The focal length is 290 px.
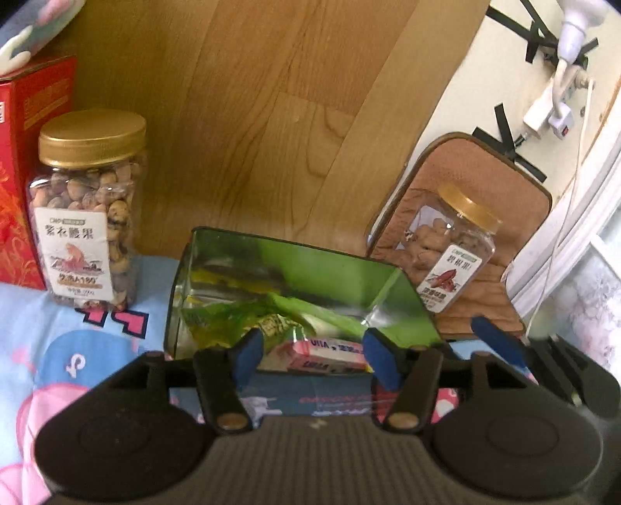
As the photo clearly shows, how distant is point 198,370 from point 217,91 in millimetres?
259

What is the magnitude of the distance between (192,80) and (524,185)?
493mm

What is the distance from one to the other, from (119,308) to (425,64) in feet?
1.290

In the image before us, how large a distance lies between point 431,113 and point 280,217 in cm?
23.0

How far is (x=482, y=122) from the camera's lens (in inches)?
12.10

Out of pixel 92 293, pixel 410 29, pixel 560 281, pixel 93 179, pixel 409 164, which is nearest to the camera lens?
pixel 93 179

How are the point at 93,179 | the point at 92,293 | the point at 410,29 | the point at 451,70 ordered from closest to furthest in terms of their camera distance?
the point at 93,179 < the point at 92,293 < the point at 410,29 < the point at 451,70

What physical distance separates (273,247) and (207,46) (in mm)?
205

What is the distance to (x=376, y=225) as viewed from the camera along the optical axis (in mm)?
398

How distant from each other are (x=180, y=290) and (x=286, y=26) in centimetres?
24.7

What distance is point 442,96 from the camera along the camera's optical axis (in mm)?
277

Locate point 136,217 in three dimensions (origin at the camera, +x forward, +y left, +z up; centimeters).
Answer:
(19.9, 14.7, 4.0)

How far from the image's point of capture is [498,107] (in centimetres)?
29.1

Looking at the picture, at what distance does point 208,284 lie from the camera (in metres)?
0.250

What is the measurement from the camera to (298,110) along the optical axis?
26.7 cm

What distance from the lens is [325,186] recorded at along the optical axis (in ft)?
1.116

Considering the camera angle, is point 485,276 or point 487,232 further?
point 485,276

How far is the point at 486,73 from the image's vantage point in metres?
0.256

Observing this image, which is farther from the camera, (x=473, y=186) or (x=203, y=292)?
(x=473, y=186)

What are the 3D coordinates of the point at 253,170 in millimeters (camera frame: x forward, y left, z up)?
(306, 72, 107)

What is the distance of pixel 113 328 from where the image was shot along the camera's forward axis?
0.642 feet

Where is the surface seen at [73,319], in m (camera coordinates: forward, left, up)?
(0.180, 0.211, -0.046)
